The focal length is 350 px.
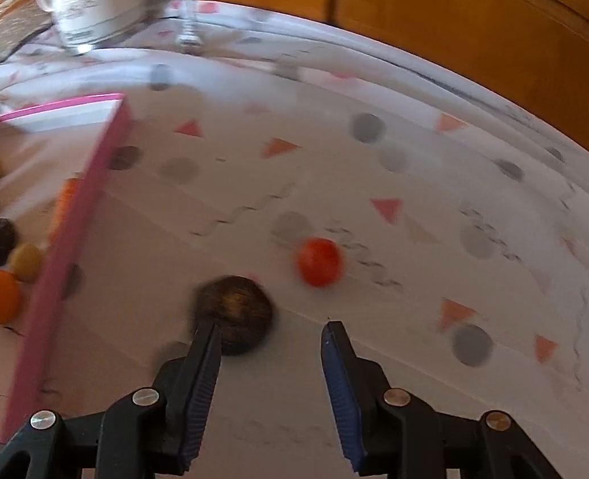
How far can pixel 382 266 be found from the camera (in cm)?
23.4

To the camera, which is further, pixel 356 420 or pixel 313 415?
pixel 313 415

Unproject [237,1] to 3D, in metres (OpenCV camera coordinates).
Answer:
(-0.078, -0.346, 0.419)

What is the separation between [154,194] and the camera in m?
0.25

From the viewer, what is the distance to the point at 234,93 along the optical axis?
1.047 feet

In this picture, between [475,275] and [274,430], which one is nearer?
[274,430]

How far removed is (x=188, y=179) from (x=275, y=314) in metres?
0.13

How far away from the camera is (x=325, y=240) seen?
222 millimetres

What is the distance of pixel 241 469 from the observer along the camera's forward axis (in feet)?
0.51

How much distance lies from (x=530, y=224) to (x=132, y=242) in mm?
317

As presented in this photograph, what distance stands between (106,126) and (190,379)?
243 millimetres

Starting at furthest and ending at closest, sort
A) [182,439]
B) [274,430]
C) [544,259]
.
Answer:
[544,259] > [274,430] > [182,439]

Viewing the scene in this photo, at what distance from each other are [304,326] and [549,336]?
192 mm

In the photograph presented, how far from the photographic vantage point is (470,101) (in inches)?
13.33

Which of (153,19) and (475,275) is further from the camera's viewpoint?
(153,19)

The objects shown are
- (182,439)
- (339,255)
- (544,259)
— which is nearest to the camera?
(182,439)

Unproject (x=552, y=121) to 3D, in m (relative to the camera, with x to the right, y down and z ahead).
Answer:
(0.310, -0.137, 0.315)

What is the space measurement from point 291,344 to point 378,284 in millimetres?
71

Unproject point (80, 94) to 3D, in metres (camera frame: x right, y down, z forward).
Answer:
(-0.251, -0.173, 0.331)

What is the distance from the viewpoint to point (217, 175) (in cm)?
26.8

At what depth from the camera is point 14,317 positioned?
0.18m

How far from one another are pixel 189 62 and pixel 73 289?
25.1 centimetres

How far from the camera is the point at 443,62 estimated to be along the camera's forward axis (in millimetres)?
349
